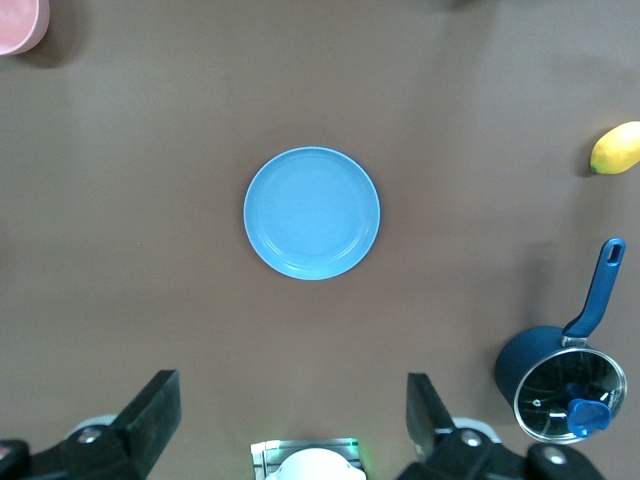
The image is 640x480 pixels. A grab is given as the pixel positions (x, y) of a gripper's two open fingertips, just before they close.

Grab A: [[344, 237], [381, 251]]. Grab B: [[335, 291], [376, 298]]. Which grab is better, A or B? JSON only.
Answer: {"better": "A", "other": "misses"}

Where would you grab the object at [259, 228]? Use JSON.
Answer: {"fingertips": [[318, 250], [337, 281]]}

